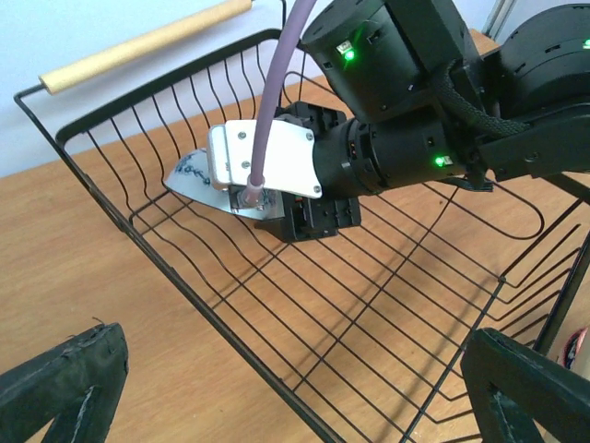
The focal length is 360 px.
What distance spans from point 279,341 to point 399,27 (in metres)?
0.311

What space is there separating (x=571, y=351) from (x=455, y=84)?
1.019 ft

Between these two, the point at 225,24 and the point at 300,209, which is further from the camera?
the point at 225,24

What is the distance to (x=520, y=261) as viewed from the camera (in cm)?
45.5

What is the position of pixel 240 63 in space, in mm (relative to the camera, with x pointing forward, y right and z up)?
(567, -82, 245)

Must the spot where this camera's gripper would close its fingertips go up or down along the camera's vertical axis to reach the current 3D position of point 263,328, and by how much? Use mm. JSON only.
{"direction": "down", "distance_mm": 84}

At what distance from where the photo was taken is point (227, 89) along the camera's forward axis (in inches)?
23.31

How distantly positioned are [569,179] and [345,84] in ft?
0.862

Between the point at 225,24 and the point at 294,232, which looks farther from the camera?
the point at 225,24

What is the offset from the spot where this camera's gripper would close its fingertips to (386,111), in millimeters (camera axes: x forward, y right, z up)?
(107, 53, 94)

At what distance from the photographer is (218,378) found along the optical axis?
1.182 ft

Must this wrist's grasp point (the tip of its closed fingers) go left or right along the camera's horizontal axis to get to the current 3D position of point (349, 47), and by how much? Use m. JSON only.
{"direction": "right", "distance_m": 0.029}

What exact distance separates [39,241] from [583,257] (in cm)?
56.8

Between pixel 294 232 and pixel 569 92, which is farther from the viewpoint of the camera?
pixel 294 232

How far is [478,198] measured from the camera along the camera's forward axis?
514 mm

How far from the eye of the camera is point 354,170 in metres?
0.250

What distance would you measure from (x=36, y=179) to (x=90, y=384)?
535 millimetres

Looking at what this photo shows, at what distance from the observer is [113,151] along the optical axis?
0.534 meters

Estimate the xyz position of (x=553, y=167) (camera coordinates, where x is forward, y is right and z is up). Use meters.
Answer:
(0.178, 0.130, 0.025)

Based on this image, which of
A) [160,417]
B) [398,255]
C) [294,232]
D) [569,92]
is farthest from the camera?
[398,255]

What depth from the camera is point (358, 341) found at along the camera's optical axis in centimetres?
38.5

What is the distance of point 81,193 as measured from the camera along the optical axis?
0.490m

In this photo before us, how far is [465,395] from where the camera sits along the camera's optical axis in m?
0.360

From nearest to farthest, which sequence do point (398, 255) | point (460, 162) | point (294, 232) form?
point (460, 162), point (294, 232), point (398, 255)

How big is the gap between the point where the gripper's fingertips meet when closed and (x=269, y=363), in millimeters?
298

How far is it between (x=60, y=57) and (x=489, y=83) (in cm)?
47.0

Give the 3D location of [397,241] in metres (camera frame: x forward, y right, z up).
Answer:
(0.461, 0.135, -0.029)
